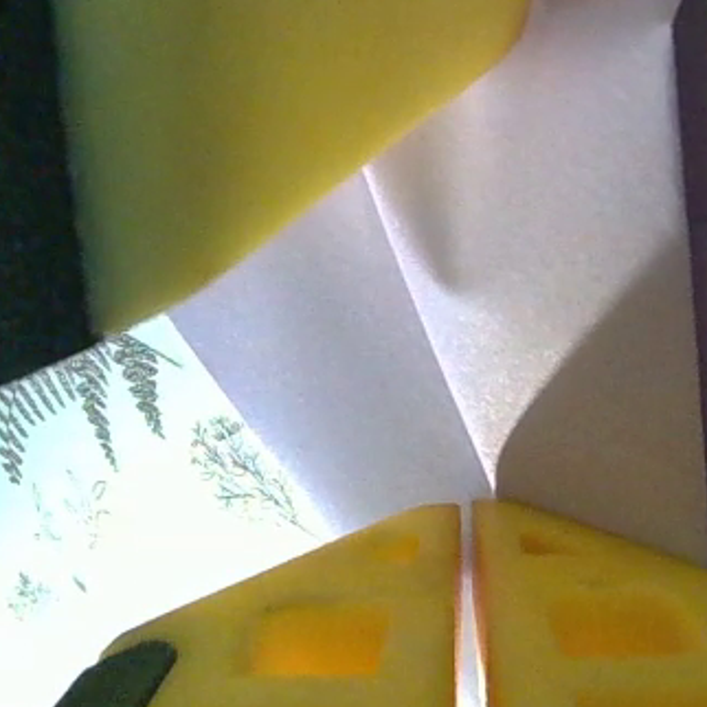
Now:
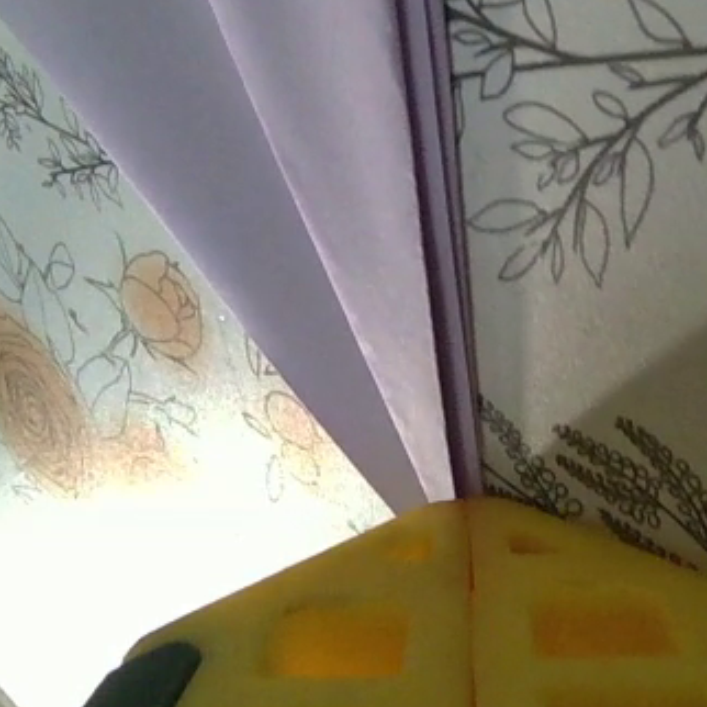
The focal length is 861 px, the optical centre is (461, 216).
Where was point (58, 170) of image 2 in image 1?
hidden
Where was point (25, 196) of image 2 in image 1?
hidden
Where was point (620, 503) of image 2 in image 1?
moved
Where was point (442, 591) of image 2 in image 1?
on the gripper
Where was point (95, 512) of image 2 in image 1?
out of view
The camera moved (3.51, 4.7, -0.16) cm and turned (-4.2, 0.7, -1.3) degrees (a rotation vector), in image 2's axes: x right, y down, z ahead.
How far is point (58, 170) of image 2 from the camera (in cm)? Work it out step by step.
Match in image 1: hidden, so can't triangulate
Depth by eye ≈ 12.4 cm
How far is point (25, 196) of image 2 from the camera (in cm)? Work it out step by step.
Match in image 1: hidden, so can't triangulate
Depth by eye ≈ 13.3 cm
